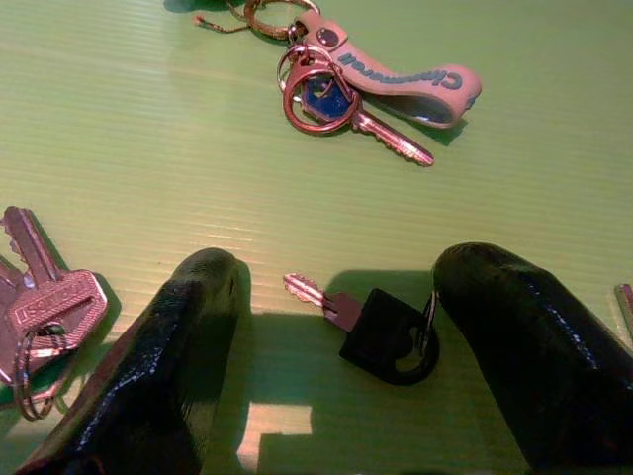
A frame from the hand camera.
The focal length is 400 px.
line length the surface at column 434, row 430 to the small black-headed key near column 382, row 335: 1 in
sensor-to-small black-headed key near column 382, row 335 distance: 4 in
the surface at column 146, row 107 depth: 5 in
sensor-to-surface at column 434, row 430 distance: 4 in
